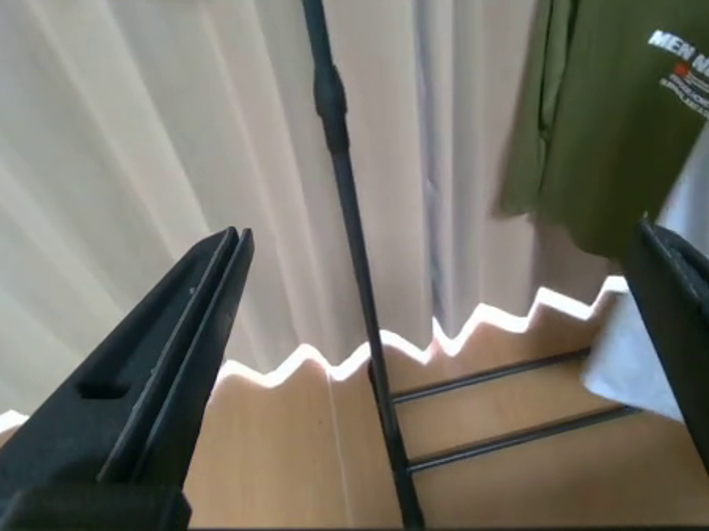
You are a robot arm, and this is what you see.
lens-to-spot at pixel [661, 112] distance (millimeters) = 693
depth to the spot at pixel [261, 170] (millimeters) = 916
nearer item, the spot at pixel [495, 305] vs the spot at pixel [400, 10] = spot at pixel [400, 10]
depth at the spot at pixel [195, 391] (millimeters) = 152
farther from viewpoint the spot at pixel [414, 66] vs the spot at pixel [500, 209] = spot at pixel [500, 209]
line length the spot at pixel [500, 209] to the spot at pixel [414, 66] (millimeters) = 387
